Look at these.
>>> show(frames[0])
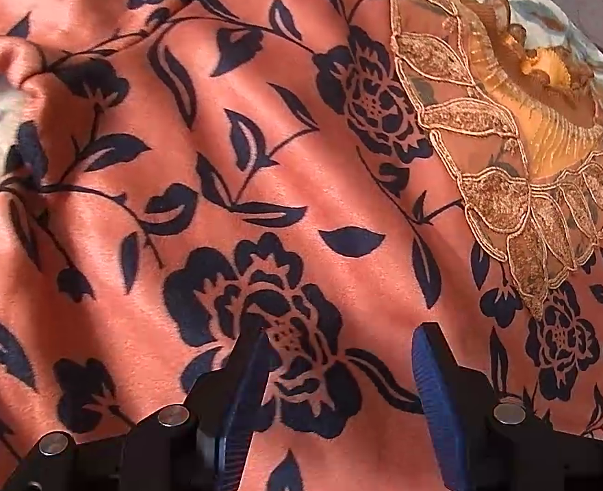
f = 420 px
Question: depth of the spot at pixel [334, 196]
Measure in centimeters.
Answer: 14.6 centimetres

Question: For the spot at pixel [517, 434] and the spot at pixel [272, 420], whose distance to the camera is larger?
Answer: the spot at pixel [272, 420]

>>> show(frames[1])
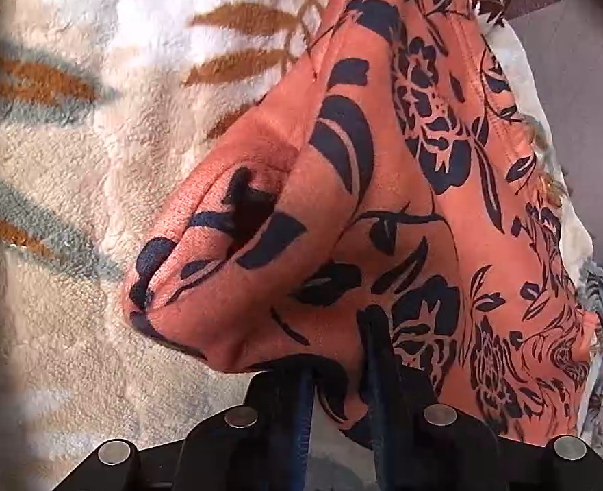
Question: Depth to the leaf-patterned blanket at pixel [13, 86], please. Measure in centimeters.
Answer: 9.8 centimetres

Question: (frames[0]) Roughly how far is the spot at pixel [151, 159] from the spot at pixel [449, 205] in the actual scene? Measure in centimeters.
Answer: 11.8 centimetres

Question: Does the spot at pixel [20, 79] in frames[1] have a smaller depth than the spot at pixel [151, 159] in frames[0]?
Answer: yes

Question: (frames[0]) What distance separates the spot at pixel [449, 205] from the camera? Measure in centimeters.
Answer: 16.8 centimetres

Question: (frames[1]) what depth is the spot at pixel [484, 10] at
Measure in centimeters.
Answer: 28.3 centimetres

